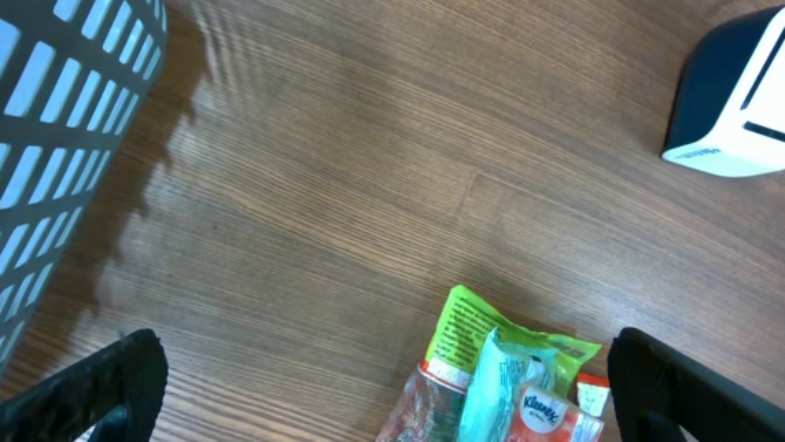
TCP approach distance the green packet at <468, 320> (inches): 7.5
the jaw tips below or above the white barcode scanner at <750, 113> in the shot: below
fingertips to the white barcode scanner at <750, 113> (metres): 0.367
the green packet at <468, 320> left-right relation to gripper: right
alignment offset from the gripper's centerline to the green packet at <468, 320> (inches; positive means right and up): 2.4, -6.3
